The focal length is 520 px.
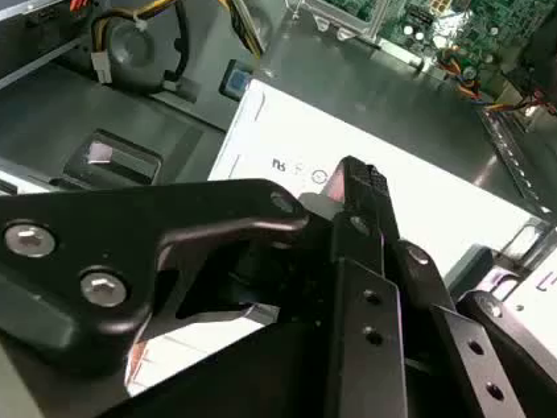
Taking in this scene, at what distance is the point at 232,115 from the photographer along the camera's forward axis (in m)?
0.364

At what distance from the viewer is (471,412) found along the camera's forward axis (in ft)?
0.247

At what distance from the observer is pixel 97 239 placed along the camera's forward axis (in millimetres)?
81

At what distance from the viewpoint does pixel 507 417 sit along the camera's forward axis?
75 millimetres

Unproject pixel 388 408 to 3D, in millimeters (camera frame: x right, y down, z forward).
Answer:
(15, 27, 68)

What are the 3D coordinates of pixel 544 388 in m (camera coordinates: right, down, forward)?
(0.052, 0.035, 0.096)

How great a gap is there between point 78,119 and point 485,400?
0.970 feet

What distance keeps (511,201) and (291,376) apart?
0.553 ft

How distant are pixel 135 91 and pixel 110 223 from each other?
0.298 meters

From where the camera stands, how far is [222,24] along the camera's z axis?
337 mm

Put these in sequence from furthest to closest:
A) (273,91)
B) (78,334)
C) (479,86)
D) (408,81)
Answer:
(479,86) → (408,81) → (273,91) → (78,334)

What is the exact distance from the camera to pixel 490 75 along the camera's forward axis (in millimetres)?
320

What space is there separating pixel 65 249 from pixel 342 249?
0.054m

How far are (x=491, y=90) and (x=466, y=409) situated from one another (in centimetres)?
29.0

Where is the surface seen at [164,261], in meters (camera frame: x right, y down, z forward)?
(-0.019, 0.009, 0.090)

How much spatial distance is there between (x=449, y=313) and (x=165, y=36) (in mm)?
298

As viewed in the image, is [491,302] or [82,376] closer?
[82,376]

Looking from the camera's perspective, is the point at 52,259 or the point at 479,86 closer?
the point at 52,259

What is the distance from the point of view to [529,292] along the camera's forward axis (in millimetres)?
215

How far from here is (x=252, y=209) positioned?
0.109 metres

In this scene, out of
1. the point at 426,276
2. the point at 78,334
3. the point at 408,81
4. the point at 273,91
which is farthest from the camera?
the point at 408,81

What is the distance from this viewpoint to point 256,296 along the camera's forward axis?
117mm

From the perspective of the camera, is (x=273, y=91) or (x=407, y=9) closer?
(x=273, y=91)
